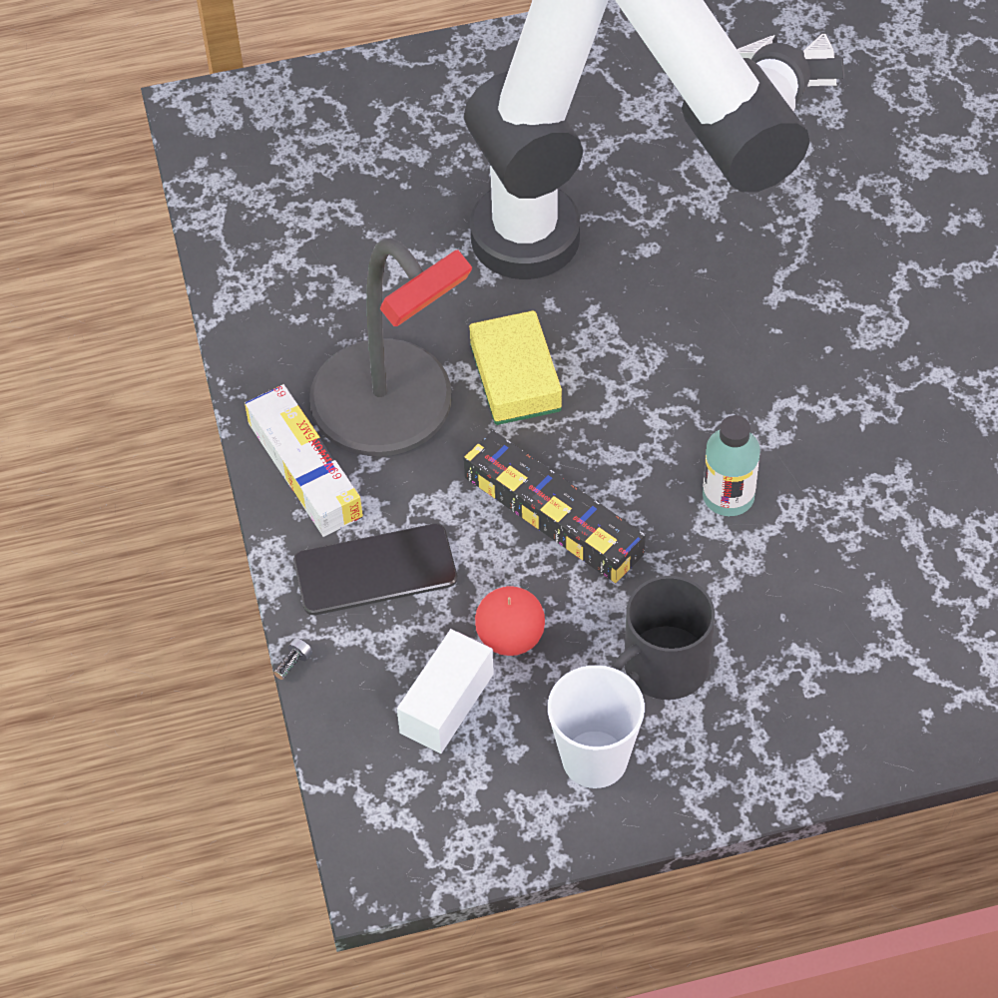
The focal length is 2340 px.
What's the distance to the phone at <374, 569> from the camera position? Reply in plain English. The depth is 2.35 meters.
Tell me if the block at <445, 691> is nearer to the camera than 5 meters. yes
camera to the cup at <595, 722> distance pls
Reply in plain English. It's 2.23 meters away.
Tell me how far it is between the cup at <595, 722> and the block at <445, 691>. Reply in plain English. About 0.15 meters apart.
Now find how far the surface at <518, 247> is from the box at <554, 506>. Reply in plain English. ~0.35 meters
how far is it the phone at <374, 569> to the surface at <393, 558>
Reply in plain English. approx 0.02 meters
